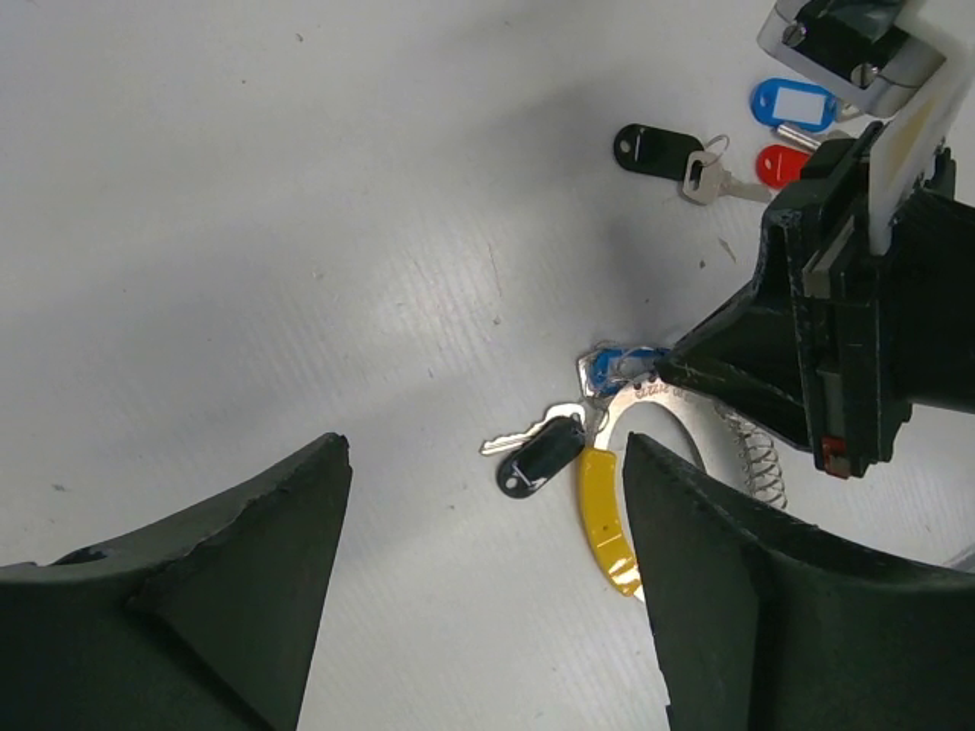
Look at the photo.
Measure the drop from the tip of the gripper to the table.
12.7 cm.
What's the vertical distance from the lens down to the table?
26.9 cm.
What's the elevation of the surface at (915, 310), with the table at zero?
13.5 cm.
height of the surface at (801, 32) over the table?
14.2 cm.
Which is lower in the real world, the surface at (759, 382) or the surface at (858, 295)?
The surface at (759, 382).
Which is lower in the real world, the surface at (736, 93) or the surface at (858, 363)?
The surface at (736, 93).
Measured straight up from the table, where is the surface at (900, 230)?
13.4 cm.
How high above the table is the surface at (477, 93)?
0.0 cm.
